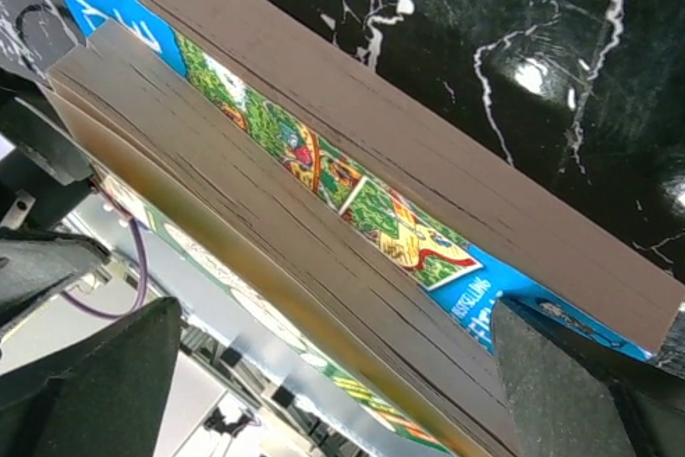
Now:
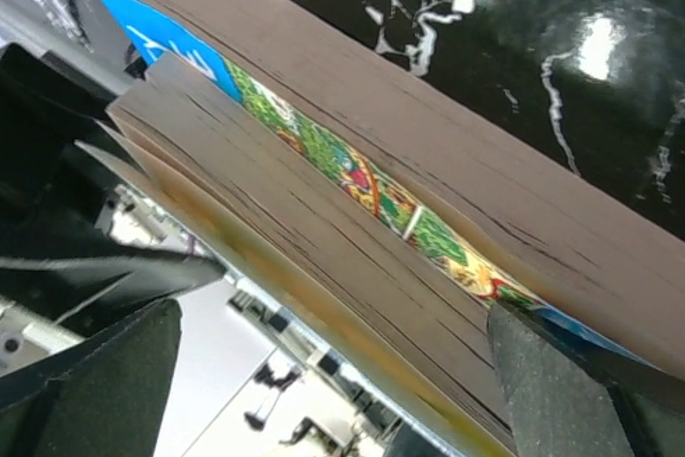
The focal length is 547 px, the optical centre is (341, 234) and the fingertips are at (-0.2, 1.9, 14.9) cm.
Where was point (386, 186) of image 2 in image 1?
[330, 161]
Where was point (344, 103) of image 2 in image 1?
[296, 83]
